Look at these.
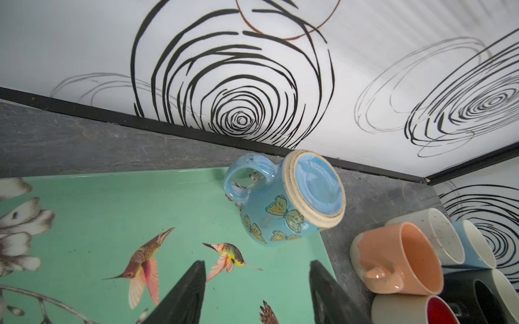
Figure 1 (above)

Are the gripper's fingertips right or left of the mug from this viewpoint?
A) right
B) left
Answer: B
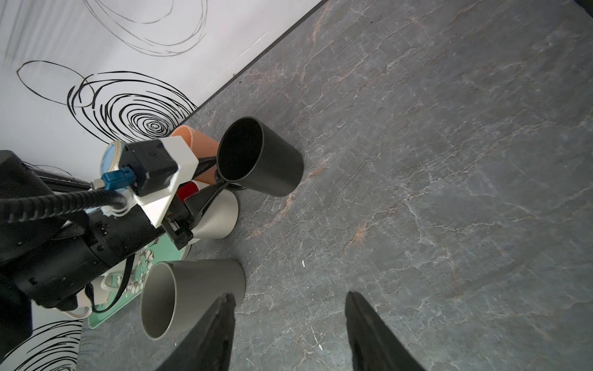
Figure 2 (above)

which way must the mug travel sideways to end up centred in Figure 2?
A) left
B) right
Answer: B
